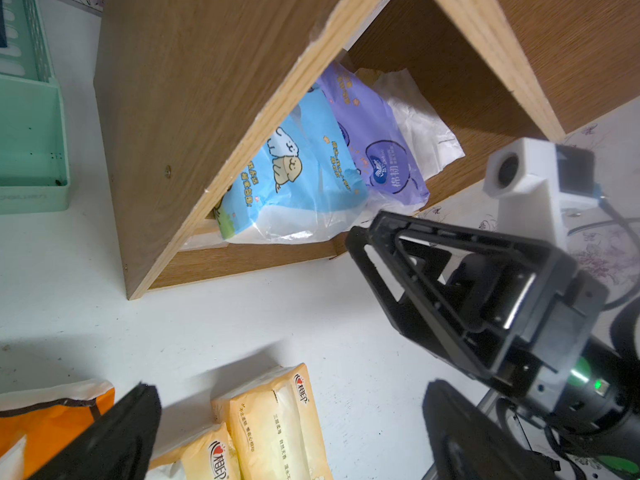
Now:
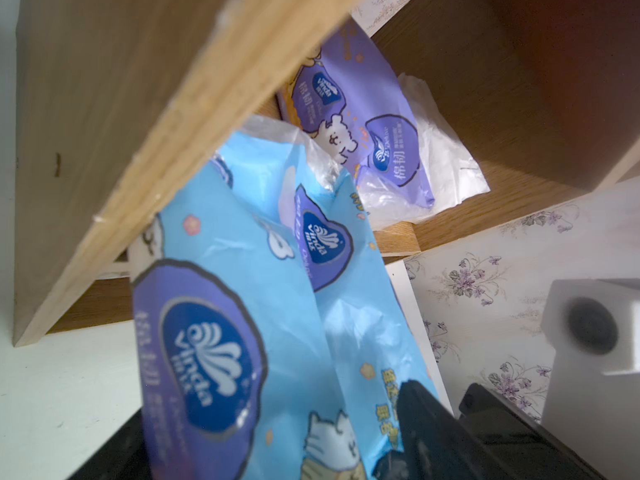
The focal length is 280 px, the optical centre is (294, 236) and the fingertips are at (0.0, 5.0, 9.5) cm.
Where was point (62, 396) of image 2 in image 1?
[161, 332]
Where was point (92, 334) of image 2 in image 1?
[174, 292]
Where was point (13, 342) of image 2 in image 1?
[128, 297]
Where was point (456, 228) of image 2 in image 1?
[446, 188]
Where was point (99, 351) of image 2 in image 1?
[180, 304]
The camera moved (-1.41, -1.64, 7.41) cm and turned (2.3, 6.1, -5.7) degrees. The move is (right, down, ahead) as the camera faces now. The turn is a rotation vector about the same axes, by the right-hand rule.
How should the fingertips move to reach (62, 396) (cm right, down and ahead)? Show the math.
Match in image 1: (161, 332)
Lens distortion: small
Without the rotation = (161, 332) rotated by (-2.3, -6.1, 5.7) degrees = (110, 335)
Parallax in y = 335 − 396 = -61 px
Pixels from centre = 335 − 236 = 99 px
Depth = (focal length × move down − pixels from centre × move ahead) / parallax = (280 × (-1.64) − 99 × 7.41) / (-61) = (-459.2 − 733.59) / (-61) = -1192.79 / (-61) = 19.6 cm
Right of the camera ≈ -16.3 cm
Down from the camera ≈ 10.6 cm
Offset = (right, down, depth) − fingertips = (-16.3, 10.6, 19.6) − (0.0, 5.0, 9.5) = (-16.3, 5.6, 10.1) cm
Would closing now pinch that exact spot? no
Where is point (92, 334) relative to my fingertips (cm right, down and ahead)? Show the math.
Match in image 1: (174, 292)
Lens distortion: small
Without the rotation = (174, 292) rotated by (-2.3, -6.1, 5.7) degrees = (130, 293)
Parallax in y = 293 − 334 = -41 px
Pixels from centre = 293 − 236 = 57 px
Depth = (focal length × move down − pixels from centre × move ahead) / parallax = (280 × (-1.64) − 57 × 7.41) / (-41) = (-459.2 − 422.37) / (-41) = -881.57 / (-41) = 21.5 cm
Right of the camera ≈ -15.5 cm
Down from the camera ≈ 7.1 cm
Offset = (right, down, depth) − fingertips = (-15.5, 7.1, 21.5) − (0.0, 5.0, 9.5) = (-15.5, 2.1, 12.0) cm
Would closing now pinch that exact spot? no
